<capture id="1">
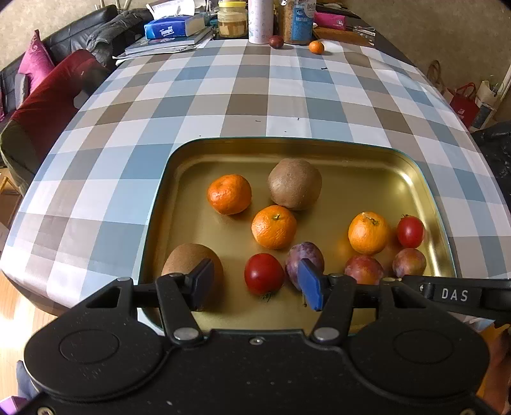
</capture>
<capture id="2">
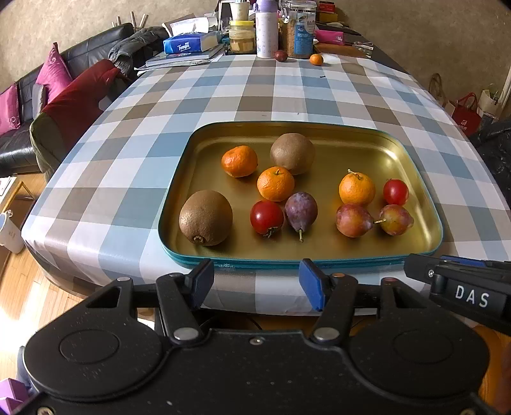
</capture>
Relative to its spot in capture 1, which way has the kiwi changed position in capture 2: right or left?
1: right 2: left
2: left
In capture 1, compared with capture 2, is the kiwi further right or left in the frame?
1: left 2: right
2: right
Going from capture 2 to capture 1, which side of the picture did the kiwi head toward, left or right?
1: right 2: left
1: right
